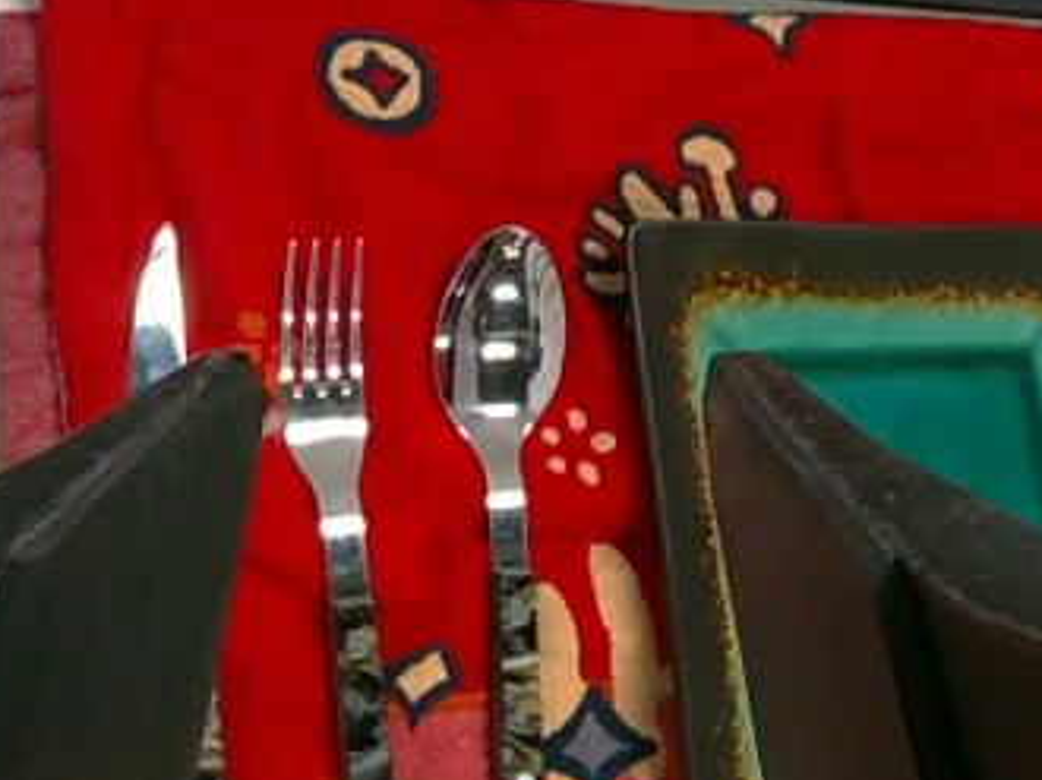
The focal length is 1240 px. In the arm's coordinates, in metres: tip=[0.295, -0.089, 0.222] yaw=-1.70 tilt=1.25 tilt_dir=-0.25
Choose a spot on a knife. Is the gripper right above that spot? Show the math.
Knife: at (159, 292)
Going straight down, the gripper lands at: (232, 543)
Gap right in the image ≈ -0.026 m
Gap up in the image ≈ 0.065 m
Image right, in the arm's axes = (cos(yaw), sin(yaw)) = (cos(-1.70), sin(-1.70)) = (-0.129, -0.992)
Image up, in the arm's axes = (-sin(yaw), cos(yaw)) = (0.992, -0.129)
Move = gap right · image right + gap up · image up = -0.026 · (-0.129, -0.992) + 0.065 · (0.992, -0.129) = (0.068, 0.017) m
Goal = tip + move = (0.295, -0.089) + (0.068, 0.017) = (0.363, -0.072) m
Length of the move = √(0.068² + 0.017²) = 0.070 m
Lined up (within 0.02 m)? 0.070 ≥ 0.02, so no
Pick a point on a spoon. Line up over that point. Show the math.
Spoon: at (497, 355)
Going straight down, the gripper lands at: (232, 543)
Gap right in the image ≈ 0.070 m
Gap up in the image ≈ 0.053 m
Image right, in the arm's axes = (cos(yaw), sin(yaw)) = (cos(-1.70), sin(-1.70)) = (-0.129, -0.992)
Image up, in the arm's axes = (-sin(yaw), cos(yaw)) = (0.992, -0.129)
Move = gap right · image right + gap up · image up = 0.070 · (-0.129, -0.992) + 0.053 · (0.992, -0.129) = (0.044, -0.076) m
Goal = tip + move = (0.295, -0.089) + (0.044, -0.076) = (0.339, -0.165) m
Length of the move = √(0.044² + (-0.076)²) = 0.088 m
Lined up before the move (within 0.02 m)? 0.088 ≥ 0.02, so no
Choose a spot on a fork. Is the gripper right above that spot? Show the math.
Fork: at (320, 371)
Going straight down, the gripper lands at: (232, 543)
Gap right in the image ≈ 0.020 m
Gap up in the image ≈ 0.047 m
Image right, in the arm's axes = (cos(yaw), sin(yaw)) = (cos(-1.70), sin(-1.70)) = (-0.129, -0.992)
Image up, in the arm's axes = (-sin(yaw), cos(yaw)) = (0.992, -0.129)
Move = gap right · image right + gap up · image up = 0.020 · (-0.129, -0.992) + 0.047 · (0.992, -0.129) = (0.044, -0.026) m
Goal = tip + move = (0.295, -0.089) + (0.044, -0.026) = (0.339, -0.115) m
Length of the move = √(0.044² + (-0.026)²) = 0.051 m
Lined up (within 0.02 m)? 0.051 ≥ 0.02, so no
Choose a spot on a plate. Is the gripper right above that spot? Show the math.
Plate: at (989, 348)
Going straight down, the gripper lands at: (232, 543)
Gap right in the image ≈ 0.256 m
Gap up in the image ≈ 0.074 m
Image right, in the arm's axes = (cos(yaw), sin(yaw)) = (cos(-1.70), sin(-1.70)) = (-0.129, -0.992)
Image up, in the arm's axes = (-sin(yaw), cos(yaw)) = (0.992, -0.129)
Move = gap right · image right + gap up · image up = 0.256 · (-0.129, -0.992) + 0.074 · (0.992, -0.129) = (0.040, -0.263) m
Goal = tip + move = (0.295, -0.089) + (0.040, -0.263) = (0.335, -0.352) m
Length of the move = √(0.040² + (-0.263)²) = 0.266 m
Lined up (within 0.02 m)? 0.266 ≥ 0.02, so no
